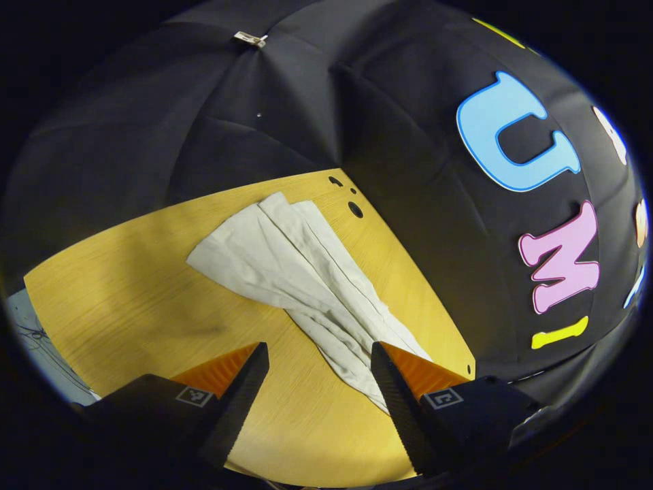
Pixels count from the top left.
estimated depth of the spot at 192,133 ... 41.7 centimeters
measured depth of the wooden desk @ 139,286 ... 13.0 centimeters
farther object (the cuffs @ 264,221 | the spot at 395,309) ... the spot at 395,309
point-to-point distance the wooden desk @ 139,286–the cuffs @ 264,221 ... 18.1 centimeters
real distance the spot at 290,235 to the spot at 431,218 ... 45.2 centimeters
